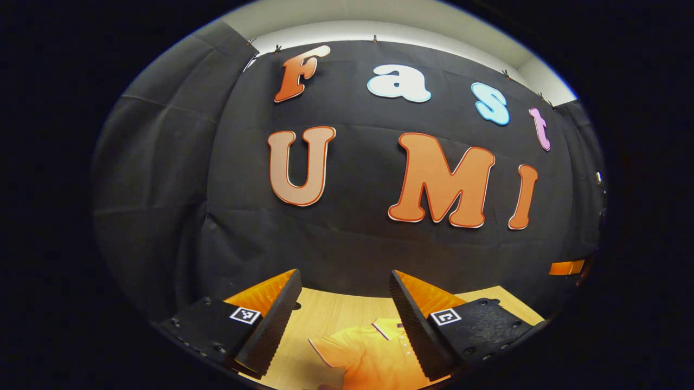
> please estimate depth for the wooden table at <325, 314>
Measure in centimeters. Format: JSON
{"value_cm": 46.9}
> Depth to pixel <352, 141>, please. Measure in centimeters. Format: JSON
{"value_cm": 54.7}
> What distance is pixel <218, 115> from the camera at? Measure in centimeters. Format: JSON
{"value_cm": 51.4}
> What is the depth value of pixel <341, 242>? Measure in centimeters. Format: JSON
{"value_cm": 58.6}
> Is it the case that pixel <397, 142> is closer to the camera than pixel <283, 267>? Format: JSON
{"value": true}
> camera to pixel <250, 188> distance pls
Measure in centimeters. Format: JSON
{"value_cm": 62.3}
> What's the camera's distance to pixel <326, 153>? Measure in centimeters. Format: JSON
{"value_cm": 56.3}
> How far is the wooden table at <325, 314> located from pixel <283, 267>? Measure in centimeters. Format: JSON
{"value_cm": 28.5}
